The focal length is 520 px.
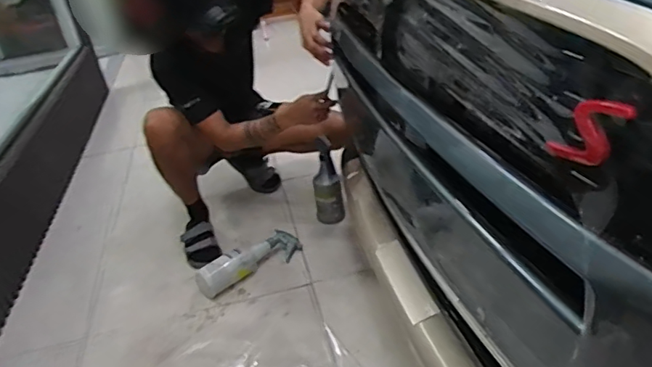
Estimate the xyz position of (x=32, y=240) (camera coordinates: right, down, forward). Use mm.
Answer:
(-999, 194, 1766)

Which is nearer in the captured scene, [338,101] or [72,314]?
[338,101]

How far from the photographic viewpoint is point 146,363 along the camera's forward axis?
1.280 m

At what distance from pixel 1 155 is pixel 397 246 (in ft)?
4.555

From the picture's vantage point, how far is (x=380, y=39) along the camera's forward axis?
0.813 meters

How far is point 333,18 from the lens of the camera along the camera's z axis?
3.600ft

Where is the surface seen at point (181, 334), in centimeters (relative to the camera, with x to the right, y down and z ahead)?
(-37.0, 38.7, 132.7)

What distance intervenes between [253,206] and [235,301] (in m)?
0.536

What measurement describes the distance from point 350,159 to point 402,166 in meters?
0.148

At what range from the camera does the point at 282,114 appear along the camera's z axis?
1.344 m

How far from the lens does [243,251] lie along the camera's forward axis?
142.7cm

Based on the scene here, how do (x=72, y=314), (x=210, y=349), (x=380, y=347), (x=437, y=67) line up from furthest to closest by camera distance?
(x=72, y=314), (x=210, y=349), (x=380, y=347), (x=437, y=67)

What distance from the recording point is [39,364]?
1279mm

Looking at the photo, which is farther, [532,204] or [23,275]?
[23,275]

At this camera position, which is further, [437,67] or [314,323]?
[314,323]

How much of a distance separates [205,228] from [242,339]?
44.2cm

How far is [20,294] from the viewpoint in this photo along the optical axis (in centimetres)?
157.8

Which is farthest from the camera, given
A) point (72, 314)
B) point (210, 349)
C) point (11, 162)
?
point (11, 162)

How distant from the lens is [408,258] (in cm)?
102.6

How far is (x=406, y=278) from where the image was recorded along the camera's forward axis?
3.286 feet

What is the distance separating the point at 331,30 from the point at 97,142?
69.74 inches

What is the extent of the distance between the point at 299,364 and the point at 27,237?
1.102 meters

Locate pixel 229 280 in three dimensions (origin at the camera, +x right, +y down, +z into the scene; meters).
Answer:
(-0.264, 0.264, 1.415)
